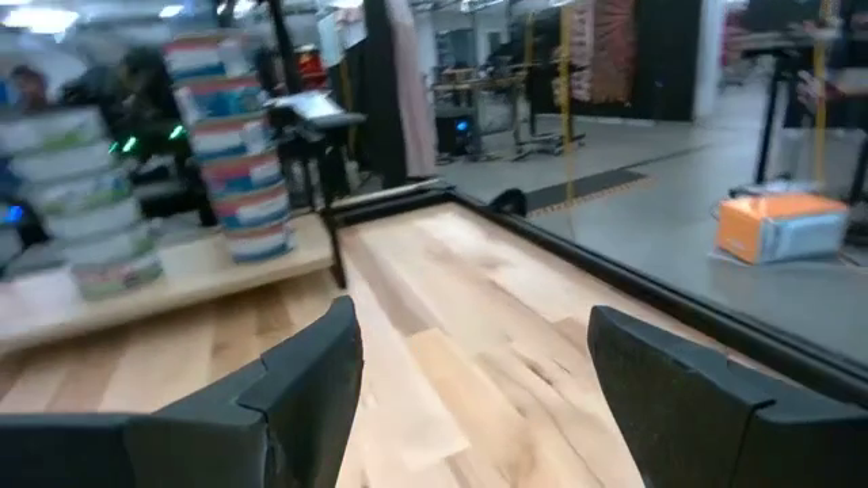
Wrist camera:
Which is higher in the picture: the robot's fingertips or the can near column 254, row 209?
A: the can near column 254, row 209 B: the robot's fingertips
A
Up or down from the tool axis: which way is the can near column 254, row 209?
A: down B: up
A
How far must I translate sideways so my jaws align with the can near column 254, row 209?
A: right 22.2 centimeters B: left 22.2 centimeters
B
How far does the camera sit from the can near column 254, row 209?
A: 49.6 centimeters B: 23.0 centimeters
A
